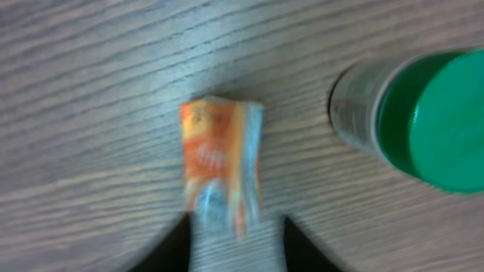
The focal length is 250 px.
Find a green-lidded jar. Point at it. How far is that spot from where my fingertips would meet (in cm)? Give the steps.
Where the fingertips would meet: pixel (239, 225), depth ≈ 9.5 cm
Green-lidded jar: pixel (407, 99), depth ≈ 10.8 cm
Forward = object depth − fingertip depth = 10.8 − 9.5 = 1.3 cm
Right of the fingertips ≈ 7.4 cm
Down from the fingertips ≈ -5.1 cm
Straight-line distance = √(forward² + right² + down²) = √(1.3² + 7.4² + (-5.1)²) = 9.1 cm
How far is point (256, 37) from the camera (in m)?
0.170
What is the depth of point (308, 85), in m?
0.180
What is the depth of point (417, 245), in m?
0.219
